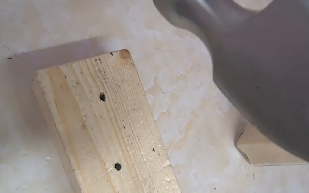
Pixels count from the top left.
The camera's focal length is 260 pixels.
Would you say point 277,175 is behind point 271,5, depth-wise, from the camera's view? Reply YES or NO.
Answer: YES
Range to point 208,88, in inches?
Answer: 12.4 in
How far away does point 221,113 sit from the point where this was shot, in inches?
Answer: 12.5 in
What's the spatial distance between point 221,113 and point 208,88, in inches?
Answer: 1.4 in
